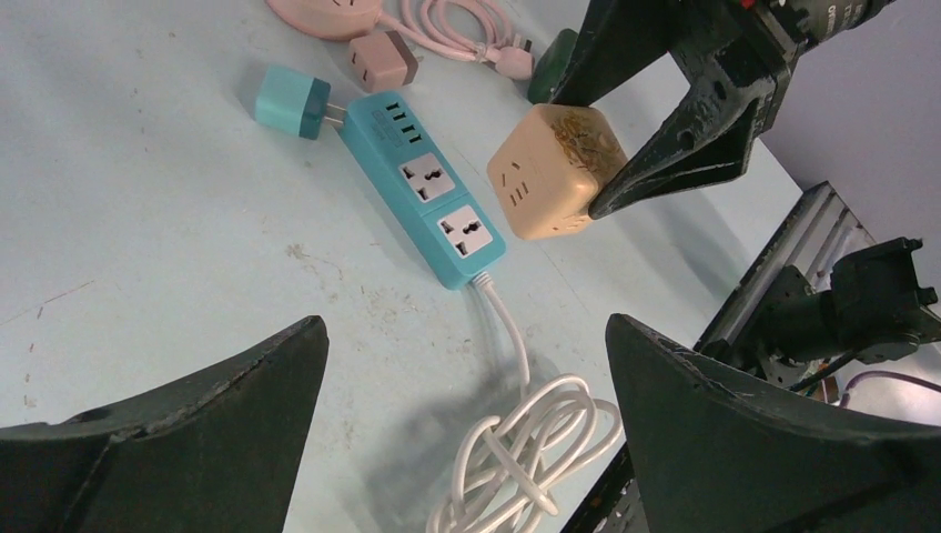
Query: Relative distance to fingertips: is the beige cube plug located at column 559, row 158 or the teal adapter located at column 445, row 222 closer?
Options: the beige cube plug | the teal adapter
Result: the beige cube plug
